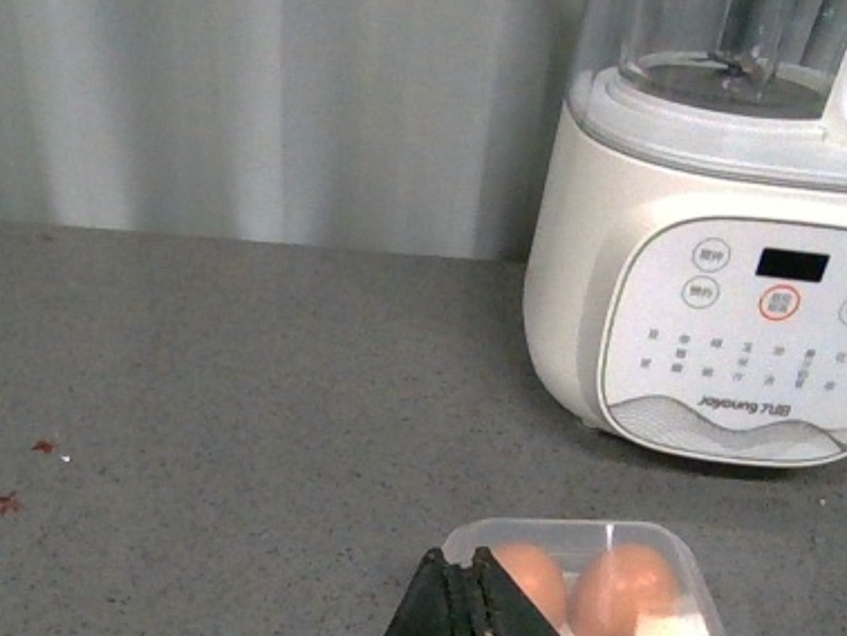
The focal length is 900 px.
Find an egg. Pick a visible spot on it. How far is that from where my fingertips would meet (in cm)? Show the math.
Where the fingertips would meet: pixel (442, 582), depth ≈ 10.2 cm
Egg: pixel (527, 560), depth ≈ 33.8 cm
Ahead = object depth - fingertip depth = 33.8 - 10.2 = 23.6 cm
Right of the fingertips ≈ 5.3 cm
Down from the fingertips ≈ 4.2 cm
Total distance = sqrt(ahead^2 + right^2 + down^2) = sqrt(23.6^2 + 5.3^2 + 4.2^2) = 24.5 cm
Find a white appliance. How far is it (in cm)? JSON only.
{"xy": [760, 191], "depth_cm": 39.8}
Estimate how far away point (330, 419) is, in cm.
51.6
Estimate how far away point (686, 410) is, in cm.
45.1
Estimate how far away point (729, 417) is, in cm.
45.0
